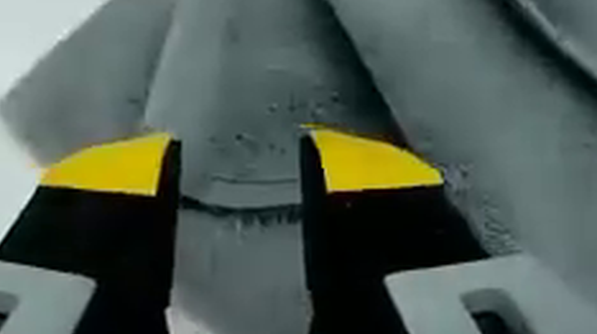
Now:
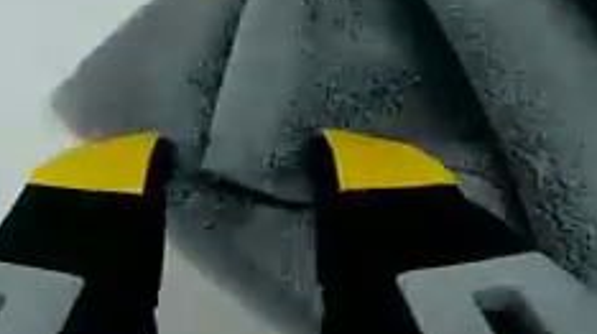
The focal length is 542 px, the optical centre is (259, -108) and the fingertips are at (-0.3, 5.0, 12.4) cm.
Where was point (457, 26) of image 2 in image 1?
[374, 46]
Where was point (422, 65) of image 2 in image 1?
[339, 81]
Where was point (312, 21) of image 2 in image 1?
[234, 41]
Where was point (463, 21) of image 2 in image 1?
[380, 41]
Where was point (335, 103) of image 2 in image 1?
[256, 117]
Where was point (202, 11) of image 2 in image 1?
[136, 28]
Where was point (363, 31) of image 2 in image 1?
[284, 50]
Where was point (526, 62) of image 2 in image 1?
[449, 80]
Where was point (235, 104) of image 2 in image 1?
[162, 119]
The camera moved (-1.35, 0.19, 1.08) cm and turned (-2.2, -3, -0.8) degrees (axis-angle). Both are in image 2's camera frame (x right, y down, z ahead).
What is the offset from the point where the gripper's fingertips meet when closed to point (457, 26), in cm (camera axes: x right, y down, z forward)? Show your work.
In image 1: (374, 46)
Lens distortion: too large to triangulate
Depth by eye ≈ 13.5 cm
Right of the camera ≈ 5.3 cm
Down from the camera ≈ 3.6 cm
From the fingertips = (right, down, depth) - fingertips = (5.3, 3.6, 13.5) - (-0.3, 5.0, 12.4) = (5.6, -1.4, 1.1) cm
Would the fingertips close on that exact spot? no
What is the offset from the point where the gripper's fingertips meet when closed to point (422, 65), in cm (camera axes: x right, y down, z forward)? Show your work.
In image 1: (339, 81)
Lens distortion: too large to triangulate
Depth by eye ≈ 13.8 cm
Right of the camera ≈ 4.4 cm
Down from the camera ≈ 4.7 cm
From the fingertips = (right, down, depth) - fingertips = (4.4, 4.7, 13.8) - (-0.3, 5.0, 12.4) = (4.7, -0.3, 1.4) cm
Would the fingertips close on that exact spot? maybe
